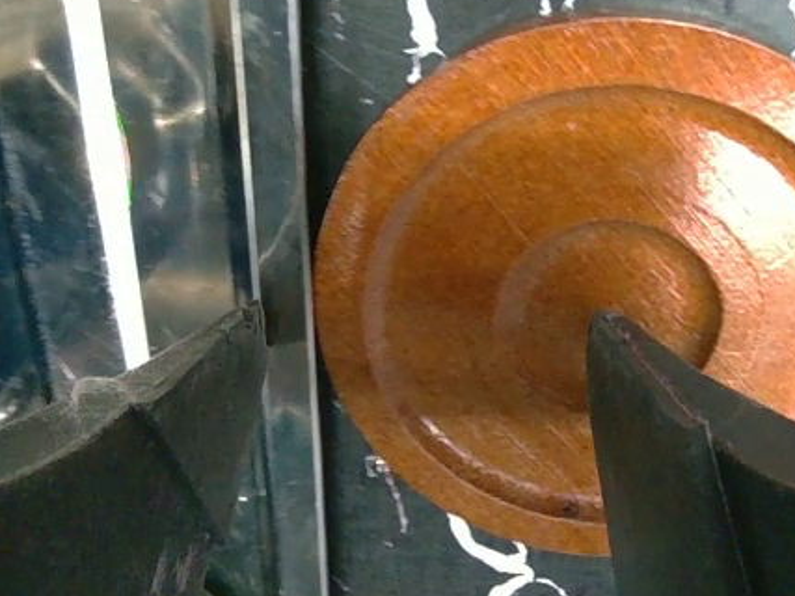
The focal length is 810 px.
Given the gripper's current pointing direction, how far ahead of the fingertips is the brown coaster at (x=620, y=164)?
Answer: 1.4 cm
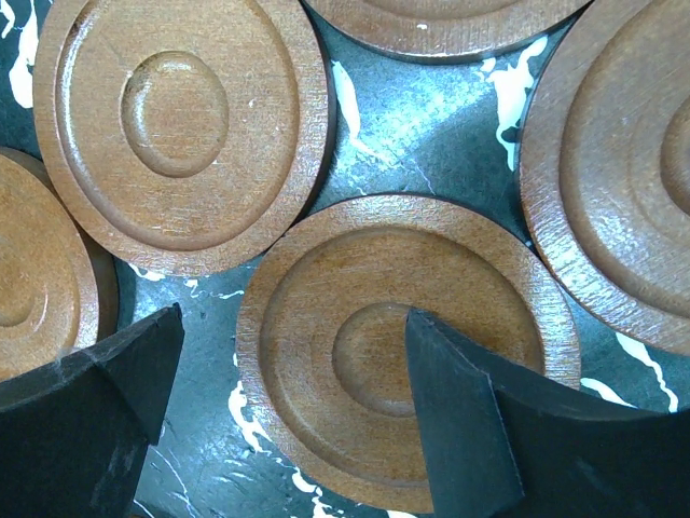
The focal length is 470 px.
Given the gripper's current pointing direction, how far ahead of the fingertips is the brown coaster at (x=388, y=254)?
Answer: 1.4 cm
